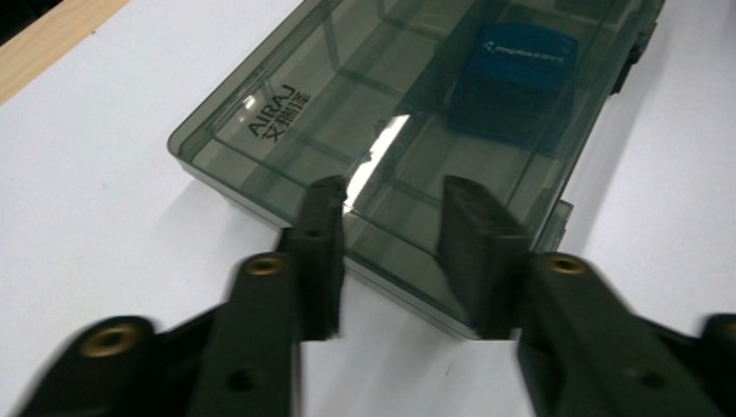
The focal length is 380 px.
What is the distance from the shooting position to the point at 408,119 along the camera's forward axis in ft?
0.625

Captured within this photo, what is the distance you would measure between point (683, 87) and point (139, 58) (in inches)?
12.19

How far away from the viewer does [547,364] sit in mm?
68

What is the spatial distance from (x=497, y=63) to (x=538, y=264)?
13.0 centimetres

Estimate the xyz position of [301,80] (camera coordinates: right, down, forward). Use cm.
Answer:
(-3.5, -6.6, 19.5)

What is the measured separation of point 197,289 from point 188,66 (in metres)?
0.144

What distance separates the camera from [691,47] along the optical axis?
0.197 metres

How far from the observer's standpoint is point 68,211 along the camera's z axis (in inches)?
7.50

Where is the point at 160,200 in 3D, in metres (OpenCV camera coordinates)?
(-0.103, -0.004, 0.187)

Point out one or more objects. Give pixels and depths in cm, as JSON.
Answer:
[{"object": "blue packet", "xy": [521, 66], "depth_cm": 17.2}]

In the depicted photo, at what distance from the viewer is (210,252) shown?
171 mm

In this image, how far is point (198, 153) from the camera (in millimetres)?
148

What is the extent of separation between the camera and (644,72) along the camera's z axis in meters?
0.193

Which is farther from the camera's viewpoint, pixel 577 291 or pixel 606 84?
pixel 606 84

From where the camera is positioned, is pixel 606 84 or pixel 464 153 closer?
pixel 606 84

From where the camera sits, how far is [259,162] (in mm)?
188

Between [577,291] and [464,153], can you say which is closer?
[577,291]

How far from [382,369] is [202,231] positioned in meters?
0.103
